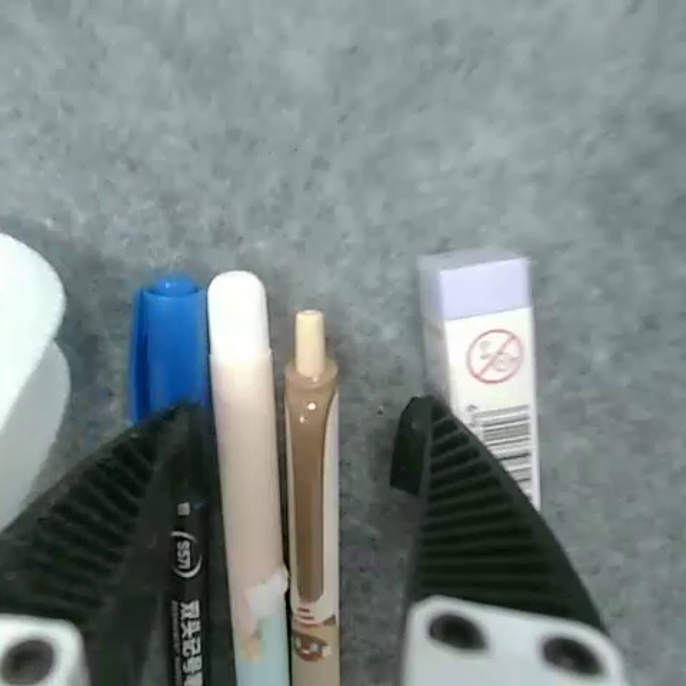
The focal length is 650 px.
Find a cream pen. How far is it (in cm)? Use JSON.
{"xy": [240, 388], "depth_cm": 11.9}
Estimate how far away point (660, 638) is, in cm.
14.1
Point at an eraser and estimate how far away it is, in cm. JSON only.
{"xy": [485, 365], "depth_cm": 11.3}
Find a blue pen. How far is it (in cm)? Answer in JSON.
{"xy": [165, 350], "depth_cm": 12.0}
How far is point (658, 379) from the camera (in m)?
0.123
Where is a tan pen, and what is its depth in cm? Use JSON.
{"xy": [310, 415], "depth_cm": 12.1}
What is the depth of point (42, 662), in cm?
7.2
